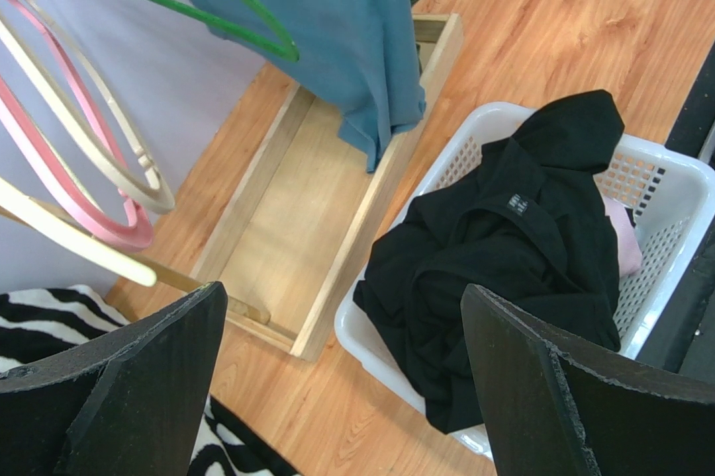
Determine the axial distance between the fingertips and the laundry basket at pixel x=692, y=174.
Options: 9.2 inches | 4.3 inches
9.2 inches
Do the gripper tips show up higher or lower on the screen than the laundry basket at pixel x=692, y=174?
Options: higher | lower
lower
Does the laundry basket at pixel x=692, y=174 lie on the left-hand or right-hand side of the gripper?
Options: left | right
right
